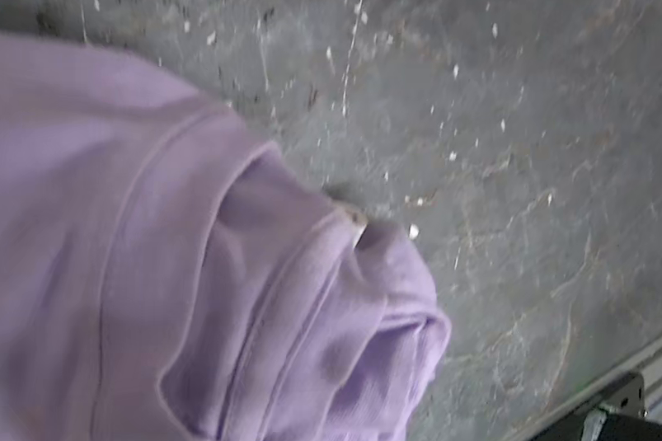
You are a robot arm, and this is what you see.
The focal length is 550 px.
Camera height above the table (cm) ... 20.5
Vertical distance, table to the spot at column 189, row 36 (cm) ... 0.0
